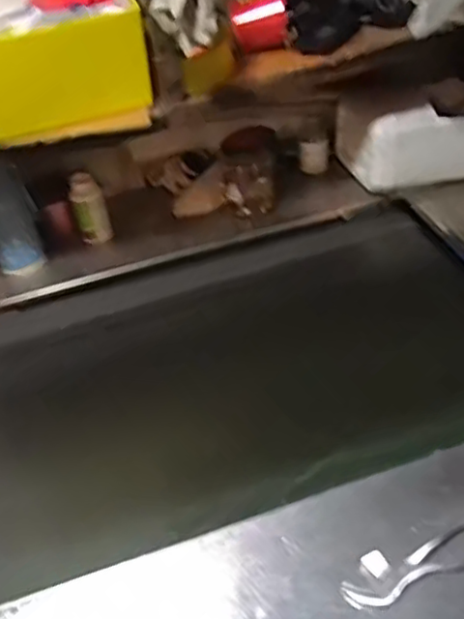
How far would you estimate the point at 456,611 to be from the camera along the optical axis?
597mm

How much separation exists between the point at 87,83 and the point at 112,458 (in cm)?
44.7

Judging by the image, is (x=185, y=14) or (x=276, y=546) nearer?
(x=276, y=546)

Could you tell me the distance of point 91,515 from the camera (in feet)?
2.693

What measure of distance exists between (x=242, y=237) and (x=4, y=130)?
0.405 metres

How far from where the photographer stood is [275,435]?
2.589ft

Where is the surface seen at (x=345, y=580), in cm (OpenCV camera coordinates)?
(10.6, 25.4, 62.8)

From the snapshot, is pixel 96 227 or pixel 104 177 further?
pixel 104 177

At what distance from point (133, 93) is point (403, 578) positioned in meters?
0.600

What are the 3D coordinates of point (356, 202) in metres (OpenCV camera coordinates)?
(0.202, -0.173, 1.098)

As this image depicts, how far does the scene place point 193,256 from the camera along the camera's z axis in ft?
3.442

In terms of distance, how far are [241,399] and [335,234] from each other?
15.54 inches

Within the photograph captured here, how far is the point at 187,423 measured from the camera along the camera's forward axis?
0.821m

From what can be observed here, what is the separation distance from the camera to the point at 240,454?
79.4 centimetres

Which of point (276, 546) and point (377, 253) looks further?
point (377, 253)

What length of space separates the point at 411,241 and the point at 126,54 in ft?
1.710

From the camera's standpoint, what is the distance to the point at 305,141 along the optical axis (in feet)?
3.823

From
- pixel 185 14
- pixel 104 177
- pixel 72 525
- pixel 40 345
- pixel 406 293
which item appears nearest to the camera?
pixel 185 14

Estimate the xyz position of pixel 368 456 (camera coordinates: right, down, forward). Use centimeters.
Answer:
(15.6, 16.7, 76.7)

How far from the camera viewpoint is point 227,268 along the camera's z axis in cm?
106.5

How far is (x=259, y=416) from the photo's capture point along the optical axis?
0.802 meters

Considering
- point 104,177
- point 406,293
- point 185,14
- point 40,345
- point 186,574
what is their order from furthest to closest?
point 104,177
point 406,293
point 40,345
point 185,14
point 186,574

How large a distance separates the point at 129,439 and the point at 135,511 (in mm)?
86
